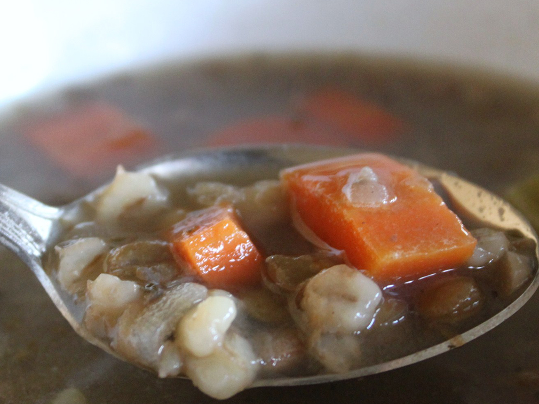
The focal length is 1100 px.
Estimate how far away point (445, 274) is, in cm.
13.0
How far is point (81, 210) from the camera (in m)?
0.15
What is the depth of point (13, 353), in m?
0.14
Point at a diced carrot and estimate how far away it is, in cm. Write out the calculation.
Position in the image: (378, 214)
Opposite edges: (282, 172), (467, 257)
Size in the image = sqrt((467 - 282)^2 + (257 - 172)^2) = 204 px
Actual size ≈ 2.4 cm
Distance from the camera = focal length * actual size / size in the image = 1100 * 2.4 / 204 = 12.9 cm
